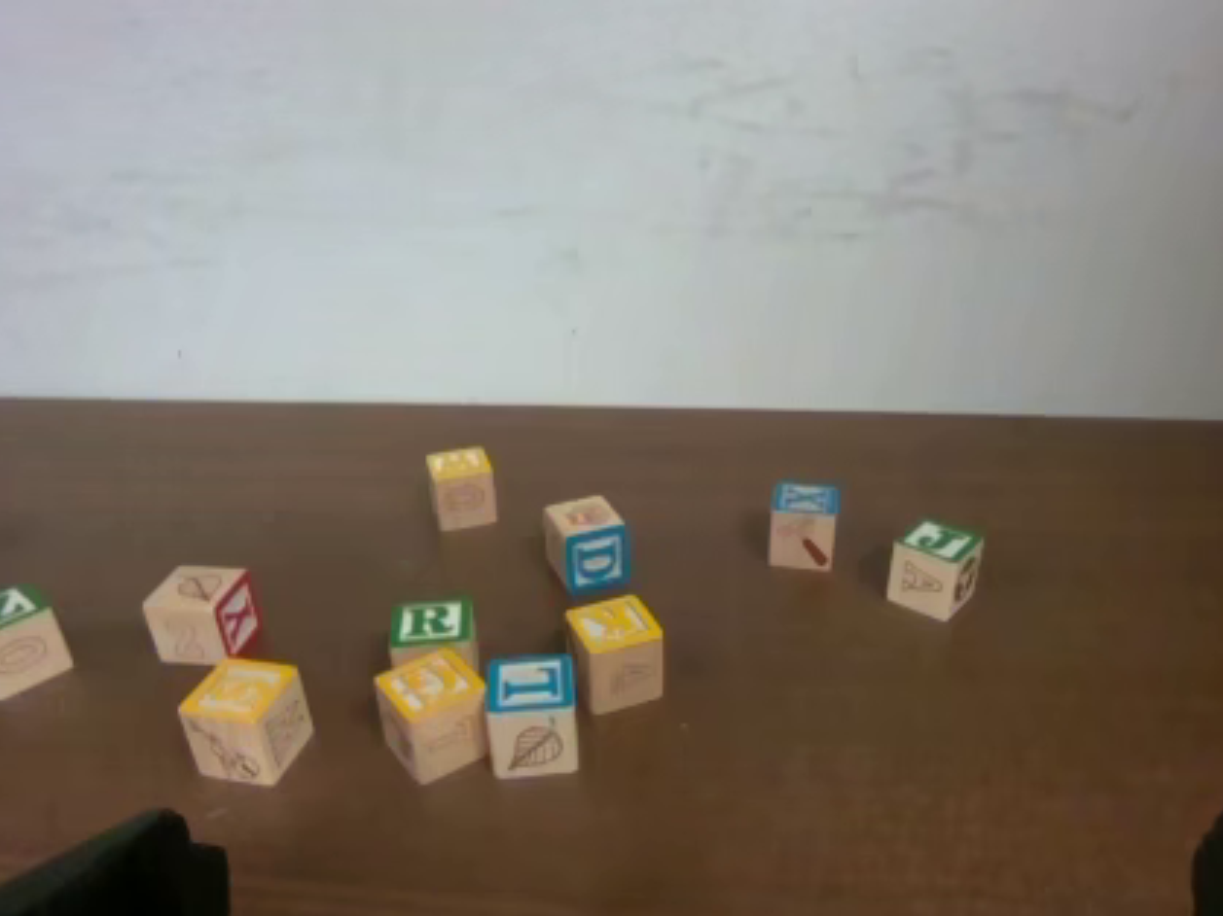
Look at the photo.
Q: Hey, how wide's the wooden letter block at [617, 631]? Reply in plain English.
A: It's about 0.033 meters across.
